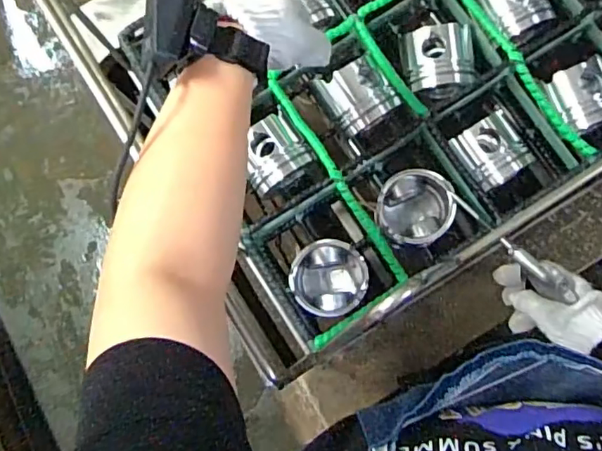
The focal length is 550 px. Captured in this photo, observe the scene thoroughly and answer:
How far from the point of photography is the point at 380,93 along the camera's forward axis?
2.281 ft

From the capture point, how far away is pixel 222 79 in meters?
0.407

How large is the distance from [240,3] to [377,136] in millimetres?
368

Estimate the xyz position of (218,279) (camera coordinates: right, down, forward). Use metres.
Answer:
(-0.058, 0.039, 0.392)

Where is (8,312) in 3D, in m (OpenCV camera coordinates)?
(-0.784, 0.235, 1.509)

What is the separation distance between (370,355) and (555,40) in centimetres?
48.8

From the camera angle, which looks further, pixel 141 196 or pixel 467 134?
pixel 467 134

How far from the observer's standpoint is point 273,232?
0.700m

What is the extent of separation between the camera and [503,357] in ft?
1.144

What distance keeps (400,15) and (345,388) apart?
1.690 feet

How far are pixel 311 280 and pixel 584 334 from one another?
319 mm

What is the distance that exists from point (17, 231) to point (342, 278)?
3.909 feet

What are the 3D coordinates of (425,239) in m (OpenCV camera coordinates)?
(0.151, 0.018, 0.667)

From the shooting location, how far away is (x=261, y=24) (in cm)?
42.6

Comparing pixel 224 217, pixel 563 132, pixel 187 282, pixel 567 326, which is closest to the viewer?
pixel 187 282

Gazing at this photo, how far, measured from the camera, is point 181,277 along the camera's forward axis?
36.6cm

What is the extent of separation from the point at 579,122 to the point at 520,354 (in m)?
0.441

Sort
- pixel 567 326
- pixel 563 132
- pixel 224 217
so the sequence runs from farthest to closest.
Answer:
pixel 563 132 → pixel 567 326 → pixel 224 217

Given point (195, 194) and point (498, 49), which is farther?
point (498, 49)

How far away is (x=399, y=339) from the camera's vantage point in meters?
0.694

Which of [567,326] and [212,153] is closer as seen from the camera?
[212,153]

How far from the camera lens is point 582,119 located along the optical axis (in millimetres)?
676

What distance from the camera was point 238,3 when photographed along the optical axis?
421 mm
